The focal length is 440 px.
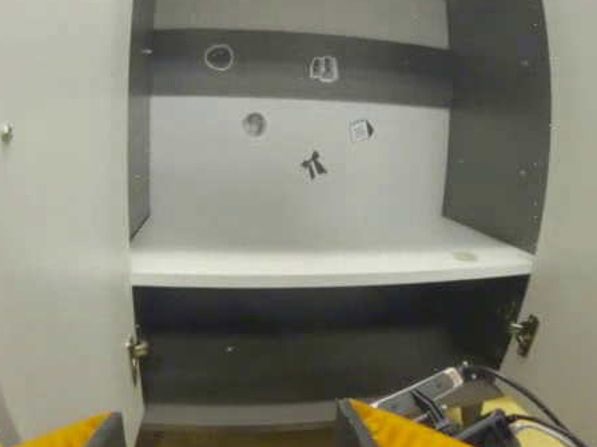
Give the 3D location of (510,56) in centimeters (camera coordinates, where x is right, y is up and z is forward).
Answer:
(29.9, 24.4, 48.5)

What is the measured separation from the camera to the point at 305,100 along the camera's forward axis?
0.591 m

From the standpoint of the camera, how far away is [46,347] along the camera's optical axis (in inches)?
7.23

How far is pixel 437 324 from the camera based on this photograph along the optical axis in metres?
0.654

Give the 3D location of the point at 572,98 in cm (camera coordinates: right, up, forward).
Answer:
(32.5, 15.3, 39.8)

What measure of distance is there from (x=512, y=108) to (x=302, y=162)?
313mm

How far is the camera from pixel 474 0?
0.525 metres

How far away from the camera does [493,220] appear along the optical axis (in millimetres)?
551

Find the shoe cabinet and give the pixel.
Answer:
(319,247)

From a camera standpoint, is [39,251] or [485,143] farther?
[485,143]

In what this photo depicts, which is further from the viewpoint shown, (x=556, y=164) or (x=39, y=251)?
(x=556, y=164)

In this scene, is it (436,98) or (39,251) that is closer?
(39,251)

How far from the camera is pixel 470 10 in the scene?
538mm

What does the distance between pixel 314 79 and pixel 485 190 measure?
0.304 meters

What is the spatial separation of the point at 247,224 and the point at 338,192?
145 mm

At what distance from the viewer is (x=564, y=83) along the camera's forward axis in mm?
407

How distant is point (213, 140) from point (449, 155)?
36.9 cm

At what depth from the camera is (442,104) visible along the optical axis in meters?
0.631
